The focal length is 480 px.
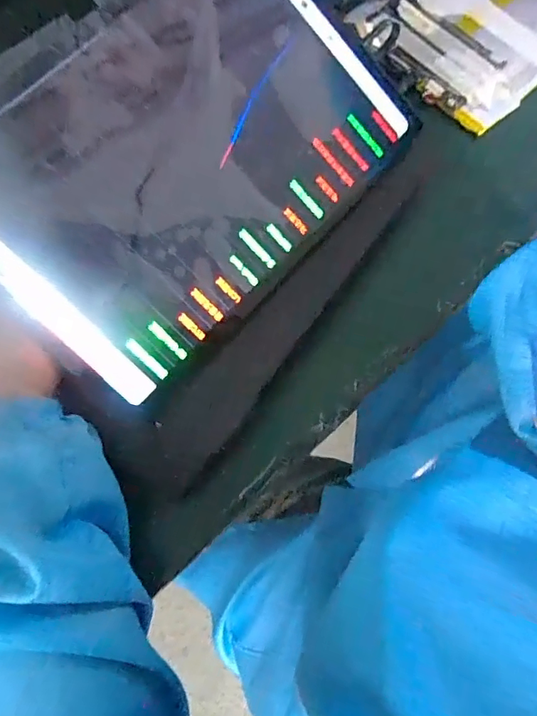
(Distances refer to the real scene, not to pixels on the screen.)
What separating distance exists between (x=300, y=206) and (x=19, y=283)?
0.15m

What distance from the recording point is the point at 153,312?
239 millimetres

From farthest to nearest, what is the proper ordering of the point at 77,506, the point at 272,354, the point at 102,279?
the point at 272,354 → the point at 102,279 → the point at 77,506

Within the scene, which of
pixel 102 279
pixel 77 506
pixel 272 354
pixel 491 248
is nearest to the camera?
pixel 77 506

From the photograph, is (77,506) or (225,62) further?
(225,62)

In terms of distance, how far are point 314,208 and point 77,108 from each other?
0.13 m

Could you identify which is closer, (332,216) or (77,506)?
(77,506)

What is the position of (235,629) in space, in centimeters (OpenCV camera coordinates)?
(-3.2, 25.7, 43.1)

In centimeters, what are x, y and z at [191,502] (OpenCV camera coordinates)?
(-4.0, 7.5, 24.1)

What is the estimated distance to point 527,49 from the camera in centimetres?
33.9

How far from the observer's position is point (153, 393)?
23.6cm

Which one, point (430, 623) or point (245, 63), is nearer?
point (430, 623)

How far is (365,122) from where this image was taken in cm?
28.3

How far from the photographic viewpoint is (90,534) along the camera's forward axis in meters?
0.20

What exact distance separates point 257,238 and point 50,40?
0.433 feet

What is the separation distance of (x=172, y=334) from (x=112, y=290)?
0.04 m

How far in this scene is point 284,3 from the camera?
27.5cm

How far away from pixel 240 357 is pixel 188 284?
4.5cm

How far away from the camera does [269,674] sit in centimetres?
38.5

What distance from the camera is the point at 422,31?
344 mm

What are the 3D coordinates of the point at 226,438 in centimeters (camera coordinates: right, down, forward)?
(-2.2, 4.3, 24.6)

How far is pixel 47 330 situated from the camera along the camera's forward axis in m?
0.22

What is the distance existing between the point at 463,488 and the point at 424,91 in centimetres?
26.7
